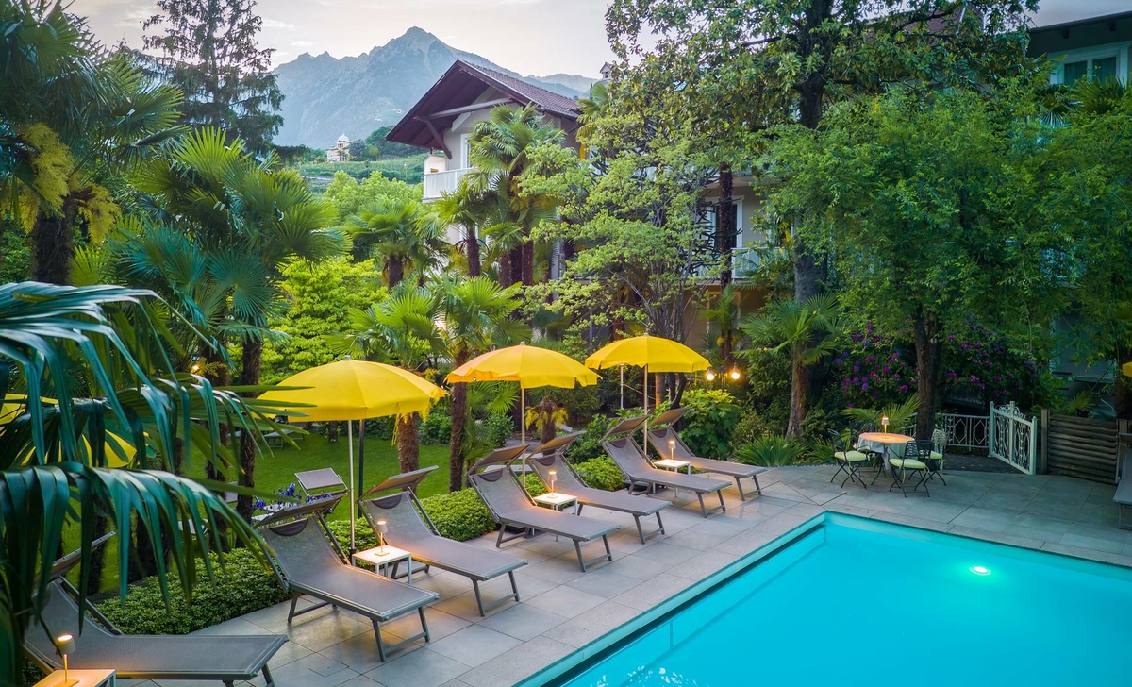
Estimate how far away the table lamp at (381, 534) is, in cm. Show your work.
Edge pixels: (381, 518), (383, 555)
Real size ~ 37.5 cm
Size in pixels = sqrt((383 - 381)**2 + (555 - 518)**2) = 37 px
Focal length ~ 750 px
Distance from the camera = focal length * real size / size in pixels = 750 * 37.5 / 37 = 760.1 cm
